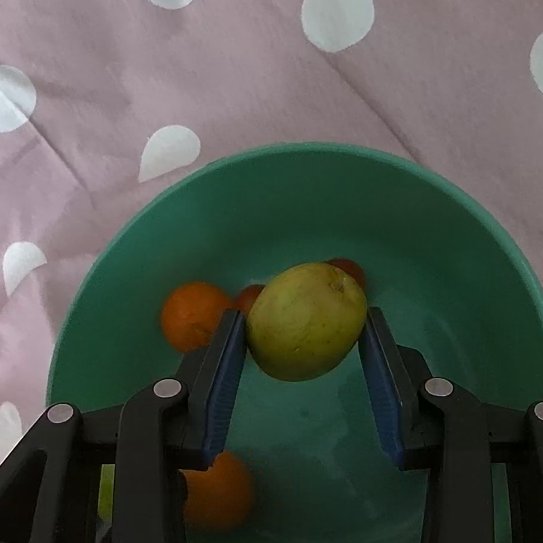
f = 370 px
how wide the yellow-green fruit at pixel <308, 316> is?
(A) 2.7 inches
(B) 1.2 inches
B
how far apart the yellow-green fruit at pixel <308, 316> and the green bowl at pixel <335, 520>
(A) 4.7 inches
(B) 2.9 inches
A
